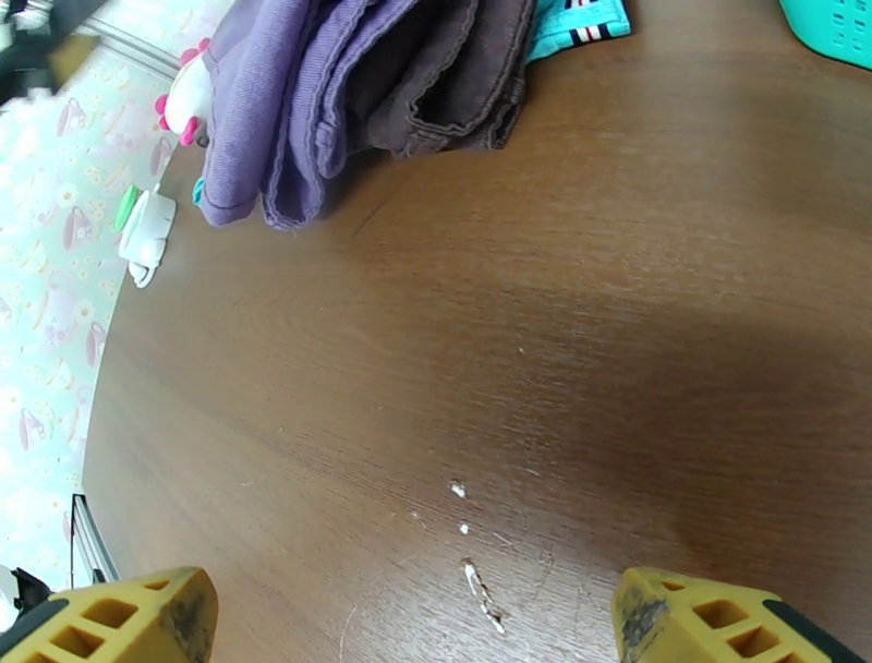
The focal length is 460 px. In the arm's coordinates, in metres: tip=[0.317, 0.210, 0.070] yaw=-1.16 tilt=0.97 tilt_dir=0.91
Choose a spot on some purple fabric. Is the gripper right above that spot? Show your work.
Purple fabric: at (252, 53)
Going straight down, the gripper lands at: (539, 562)
Error right in the picture ≈ -0.067 m
Error up in the picture ≈ 0.201 m
Picture right, in the arm's axes = (cos(yaw), sin(yaw)) = (cos(-1.16), sin(-1.16)) = (0.399, -0.917)
Picture up, in the arm's axes = (-sin(yaw), cos(yaw)) = (0.917, 0.399)
Move = error right * picture right + error up * picture up = -0.067 * (0.399, -0.917) + 0.201 * (0.917, 0.399) = (0.158, 0.142) m
Target = tip + move = (0.317, 0.210) + (0.158, 0.142) = (0.475, 0.352) m
Distance to move = sqrt(0.158^2 + 0.142^2) = 0.212 m
Lined up (within 0.02 m)? 0.212 >= 0.02, so no
